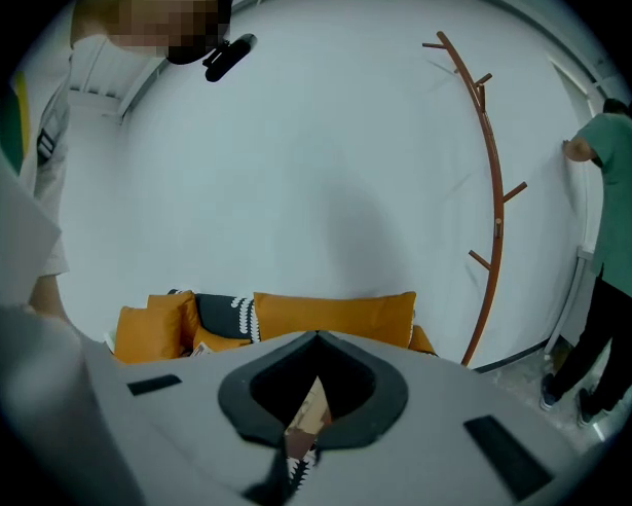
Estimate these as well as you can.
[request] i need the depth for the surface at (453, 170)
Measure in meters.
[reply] I'd estimate 0.411 m.
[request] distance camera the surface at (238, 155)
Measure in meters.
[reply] 0.592 m.
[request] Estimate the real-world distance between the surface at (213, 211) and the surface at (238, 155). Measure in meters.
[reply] 0.301 m or so.
